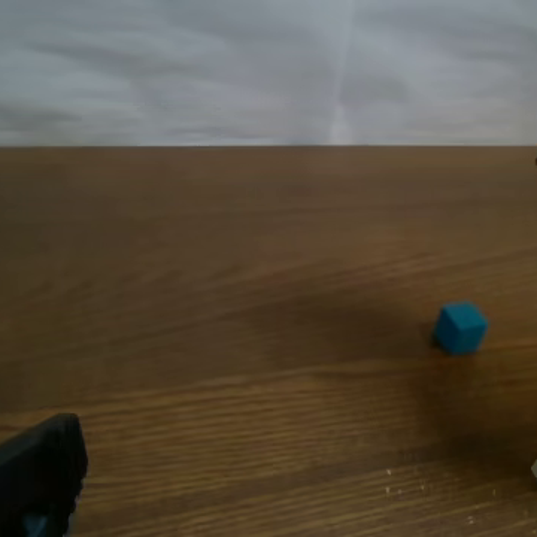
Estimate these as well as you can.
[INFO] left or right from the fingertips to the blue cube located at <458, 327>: right
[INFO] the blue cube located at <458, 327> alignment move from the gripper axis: right by 94 mm and down by 122 mm
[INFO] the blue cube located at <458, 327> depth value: 354 mm
